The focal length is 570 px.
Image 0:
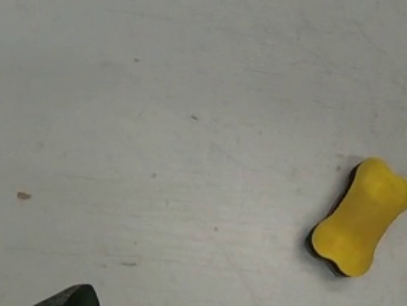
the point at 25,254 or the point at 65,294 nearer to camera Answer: point at 65,294
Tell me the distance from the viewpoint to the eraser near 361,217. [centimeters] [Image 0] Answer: 32.7
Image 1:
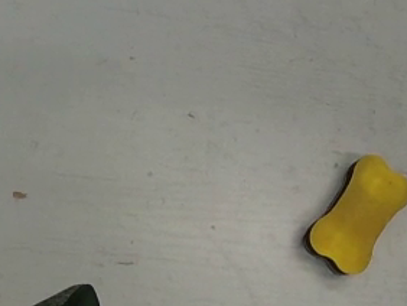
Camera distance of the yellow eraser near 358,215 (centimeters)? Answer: 32.5
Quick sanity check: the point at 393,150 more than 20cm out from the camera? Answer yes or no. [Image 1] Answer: Yes
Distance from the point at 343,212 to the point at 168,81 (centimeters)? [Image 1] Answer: 13.0
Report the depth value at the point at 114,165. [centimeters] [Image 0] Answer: 33.3
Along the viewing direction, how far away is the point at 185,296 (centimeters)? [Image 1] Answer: 31.8
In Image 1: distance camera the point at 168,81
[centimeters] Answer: 34.9
